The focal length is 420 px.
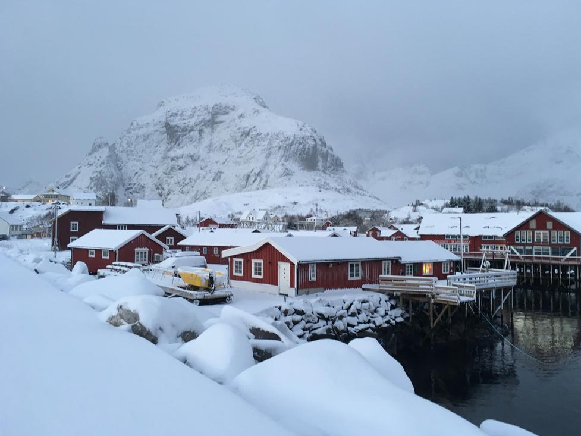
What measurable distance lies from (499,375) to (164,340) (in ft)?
64.1

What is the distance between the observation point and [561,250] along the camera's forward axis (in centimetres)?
5502

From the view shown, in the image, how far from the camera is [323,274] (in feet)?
94.4

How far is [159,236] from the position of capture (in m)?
52.2

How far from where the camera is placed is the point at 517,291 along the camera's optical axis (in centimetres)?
4837

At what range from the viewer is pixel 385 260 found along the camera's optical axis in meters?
32.4

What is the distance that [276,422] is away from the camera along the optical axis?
4.81 m

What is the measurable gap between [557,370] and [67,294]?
2407 cm

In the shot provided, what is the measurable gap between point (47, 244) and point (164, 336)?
68.5m

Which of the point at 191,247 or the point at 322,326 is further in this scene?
the point at 191,247

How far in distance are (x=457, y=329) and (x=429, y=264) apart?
7.88 m

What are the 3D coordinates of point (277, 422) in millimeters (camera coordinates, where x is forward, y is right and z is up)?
(4968, -156, -2430)

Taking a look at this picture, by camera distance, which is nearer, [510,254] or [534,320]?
[534,320]

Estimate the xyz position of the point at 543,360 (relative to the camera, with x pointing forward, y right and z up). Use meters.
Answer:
(23.84, 14.53, -8.18)

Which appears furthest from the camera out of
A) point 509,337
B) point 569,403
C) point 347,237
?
point 347,237

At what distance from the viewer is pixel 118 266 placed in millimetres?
34838

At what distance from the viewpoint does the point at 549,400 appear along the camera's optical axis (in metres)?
18.6

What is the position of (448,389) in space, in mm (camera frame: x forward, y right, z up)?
(19880, 7567, -8230)

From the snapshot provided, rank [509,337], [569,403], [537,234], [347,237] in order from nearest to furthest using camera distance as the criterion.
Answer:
[569,403], [509,337], [347,237], [537,234]

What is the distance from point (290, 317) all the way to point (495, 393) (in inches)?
419

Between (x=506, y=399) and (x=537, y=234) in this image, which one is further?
(x=537, y=234)

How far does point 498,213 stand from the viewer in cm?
6690

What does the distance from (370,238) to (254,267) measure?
10855mm
